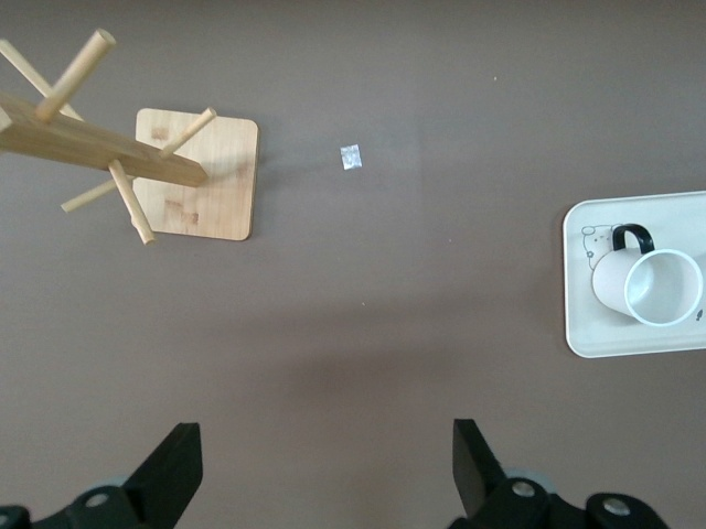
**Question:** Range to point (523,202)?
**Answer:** 57.8 centimeters from the camera.

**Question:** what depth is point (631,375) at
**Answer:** Looks like 60.7 centimeters.

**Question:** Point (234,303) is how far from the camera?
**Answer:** It's roughly 59.2 centimeters from the lens.

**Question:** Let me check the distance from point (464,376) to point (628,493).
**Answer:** Somewhere around 30.7 centimeters.

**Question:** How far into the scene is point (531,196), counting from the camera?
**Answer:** The camera is 57.7 centimeters from point (531,196).

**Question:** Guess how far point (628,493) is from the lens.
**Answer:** It's about 62.7 centimeters away.

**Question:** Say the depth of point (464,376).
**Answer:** It's roughly 60.5 centimeters from the lens.

